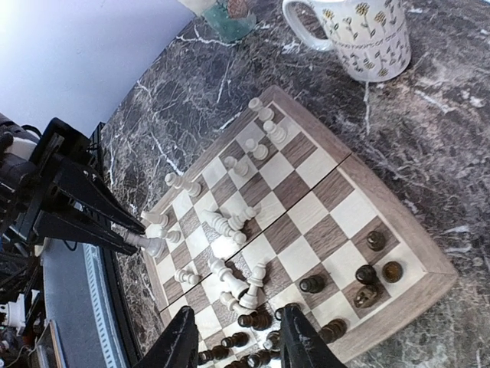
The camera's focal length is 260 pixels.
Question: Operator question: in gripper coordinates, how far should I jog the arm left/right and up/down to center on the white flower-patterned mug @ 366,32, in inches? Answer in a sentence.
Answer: In gripper coordinates, pointing the fingers straight at the white flower-patterned mug @ 366,32 calls for a shift of 4.4 inches right and 5.0 inches up.

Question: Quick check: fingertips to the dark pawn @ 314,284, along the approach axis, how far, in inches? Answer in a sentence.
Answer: For the fingertips to be even with the dark pawn @ 314,284, the arm must advance 3.0 inches.

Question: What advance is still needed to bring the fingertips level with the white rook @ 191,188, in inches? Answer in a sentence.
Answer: The forward distance from the fingertips along the gripper's axis to the white rook @ 191,188 is 8.6 inches.

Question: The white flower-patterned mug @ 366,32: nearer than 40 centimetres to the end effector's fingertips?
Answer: Yes.

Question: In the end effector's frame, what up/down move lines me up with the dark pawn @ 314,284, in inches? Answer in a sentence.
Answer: The up/down move of the end effector in its own frame that lines it up with the dark pawn @ 314,284 is 2.5 inches down.

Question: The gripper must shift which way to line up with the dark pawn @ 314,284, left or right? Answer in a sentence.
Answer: With the gripper as reference, the dark pawn @ 314,284 sits to the right.

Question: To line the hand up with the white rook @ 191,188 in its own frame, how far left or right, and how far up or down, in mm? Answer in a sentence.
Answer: The sideways and vertical offset from the gripper's axis to the white rook @ 191,188 is 57 millimetres left and 51 millimetres down.

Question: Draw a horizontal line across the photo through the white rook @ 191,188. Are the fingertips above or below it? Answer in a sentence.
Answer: The fingertips appear below the white rook @ 191,188 in the photo.

